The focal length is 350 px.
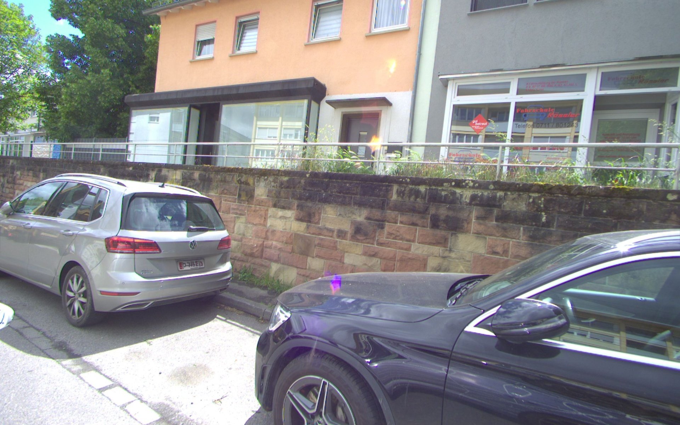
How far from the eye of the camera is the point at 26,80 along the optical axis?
19269mm

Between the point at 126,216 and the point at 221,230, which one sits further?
the point at 221,230

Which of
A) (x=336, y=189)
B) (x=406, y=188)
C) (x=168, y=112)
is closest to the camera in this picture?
(x=406, y=188)

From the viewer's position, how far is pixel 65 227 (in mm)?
3897

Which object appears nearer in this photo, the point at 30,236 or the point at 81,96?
the point at 30,236

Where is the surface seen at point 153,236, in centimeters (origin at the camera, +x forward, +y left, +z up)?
(369, 199, -15)

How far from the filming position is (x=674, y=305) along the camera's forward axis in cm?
233

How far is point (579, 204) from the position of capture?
11.6 feet

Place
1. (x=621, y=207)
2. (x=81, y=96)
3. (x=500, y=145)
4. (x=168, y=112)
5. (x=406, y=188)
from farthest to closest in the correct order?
(x=81, y=96), (x=168, y=112), (x=406, y=188), (x=500, y=145), (x=621, y=207)

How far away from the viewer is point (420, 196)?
4.39 m

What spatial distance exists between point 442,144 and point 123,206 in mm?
3791

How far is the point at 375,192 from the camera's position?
4.72 meters

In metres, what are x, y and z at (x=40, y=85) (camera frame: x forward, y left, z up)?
(16.20, 13.93, 6.11)

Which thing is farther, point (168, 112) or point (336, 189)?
point (168, 112)

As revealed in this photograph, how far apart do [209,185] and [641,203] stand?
20.3 ft

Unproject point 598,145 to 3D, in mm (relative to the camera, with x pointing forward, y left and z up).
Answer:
(3605, -2651, 766)

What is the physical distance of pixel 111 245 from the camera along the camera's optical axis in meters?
3.56

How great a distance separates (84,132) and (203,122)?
783 centimetres

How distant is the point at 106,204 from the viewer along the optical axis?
3754 mm

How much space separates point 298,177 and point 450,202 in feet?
7.70

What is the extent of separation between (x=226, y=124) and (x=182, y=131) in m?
2.08

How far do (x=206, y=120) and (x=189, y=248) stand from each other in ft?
31.4

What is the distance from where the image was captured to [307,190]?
208 inches
